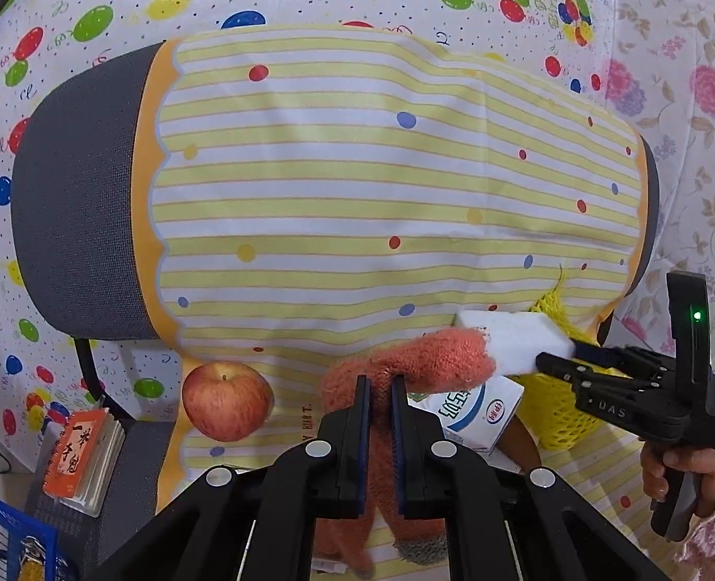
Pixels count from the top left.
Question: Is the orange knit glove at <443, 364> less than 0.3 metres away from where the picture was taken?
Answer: Yes.

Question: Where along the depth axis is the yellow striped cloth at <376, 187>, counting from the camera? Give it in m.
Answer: 0.224 metres.

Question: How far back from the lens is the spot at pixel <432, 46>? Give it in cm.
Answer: 20.8 centimetres.

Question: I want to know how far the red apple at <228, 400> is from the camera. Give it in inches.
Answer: 9.6 inches.

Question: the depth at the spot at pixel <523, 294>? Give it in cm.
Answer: 30.0 centimetres.

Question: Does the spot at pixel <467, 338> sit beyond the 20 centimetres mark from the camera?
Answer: No.

